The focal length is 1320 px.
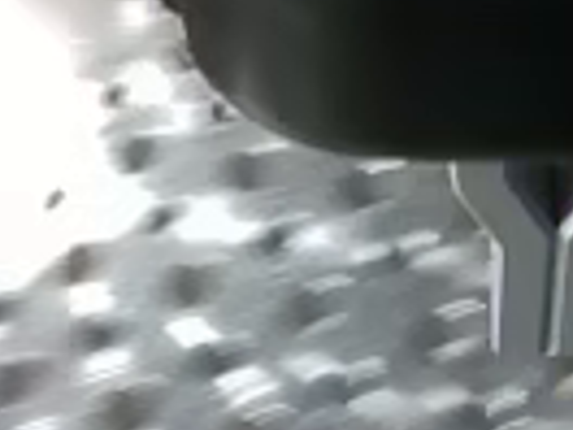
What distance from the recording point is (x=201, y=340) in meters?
0.190

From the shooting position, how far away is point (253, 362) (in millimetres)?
186

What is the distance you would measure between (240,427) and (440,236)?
0.038m

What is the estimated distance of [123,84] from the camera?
8.84 inches

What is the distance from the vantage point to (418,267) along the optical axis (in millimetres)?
184

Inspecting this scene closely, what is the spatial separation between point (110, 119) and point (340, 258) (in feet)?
0.173

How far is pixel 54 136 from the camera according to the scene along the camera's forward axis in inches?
8.85

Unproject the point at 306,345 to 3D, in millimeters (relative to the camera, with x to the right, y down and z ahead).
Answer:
(3, 18, 185)

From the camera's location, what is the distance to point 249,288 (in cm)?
19.2

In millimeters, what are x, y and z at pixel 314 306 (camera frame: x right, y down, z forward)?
(4, 13, 186)

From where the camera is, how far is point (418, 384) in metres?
0.176

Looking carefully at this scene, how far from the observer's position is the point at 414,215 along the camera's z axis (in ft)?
0.618

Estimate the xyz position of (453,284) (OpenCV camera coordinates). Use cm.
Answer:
(2.3, 1.0, 18.0)

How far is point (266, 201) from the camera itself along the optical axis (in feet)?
0.655
